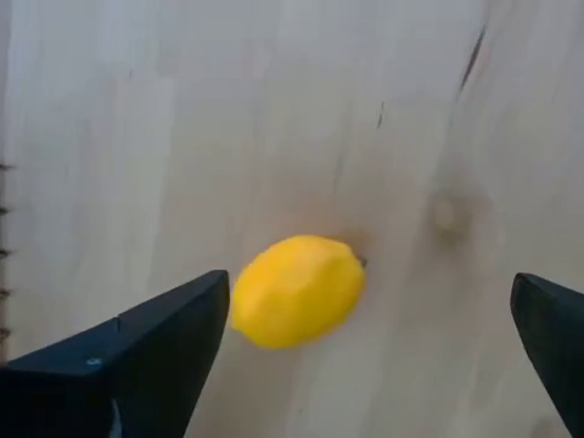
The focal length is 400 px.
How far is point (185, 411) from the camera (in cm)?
8.3
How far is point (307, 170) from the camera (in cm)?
20.7
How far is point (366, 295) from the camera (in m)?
0.218
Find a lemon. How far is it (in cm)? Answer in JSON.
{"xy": [298, 290], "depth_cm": 17.7}
